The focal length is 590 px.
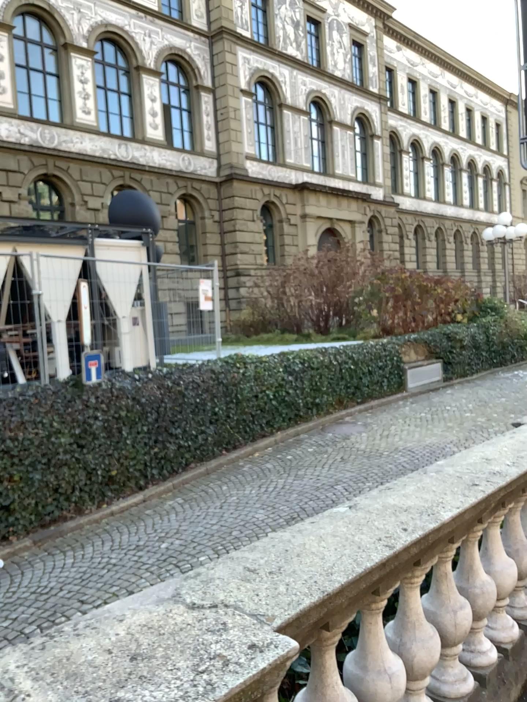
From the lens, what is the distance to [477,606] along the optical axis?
245 centimetres

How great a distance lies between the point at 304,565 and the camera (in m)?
1.42

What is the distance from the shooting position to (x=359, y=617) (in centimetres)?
180

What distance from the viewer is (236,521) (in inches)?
68.5

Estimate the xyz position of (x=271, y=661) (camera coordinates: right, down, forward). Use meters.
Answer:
(0.02, 0.59, 1.08)

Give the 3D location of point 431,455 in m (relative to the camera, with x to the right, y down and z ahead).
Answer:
(0.71, 0.47, 2.49)

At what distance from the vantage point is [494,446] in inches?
101

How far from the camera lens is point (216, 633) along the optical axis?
1.13 meters

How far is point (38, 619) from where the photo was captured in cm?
121

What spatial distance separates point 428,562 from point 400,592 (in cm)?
14

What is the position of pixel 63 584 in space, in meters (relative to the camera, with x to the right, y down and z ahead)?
(-0.47, 0.57, 1.39)

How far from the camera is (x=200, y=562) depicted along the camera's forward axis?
1.45 m

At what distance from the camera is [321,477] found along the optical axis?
7.14 ft

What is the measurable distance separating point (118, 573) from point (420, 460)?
138cm
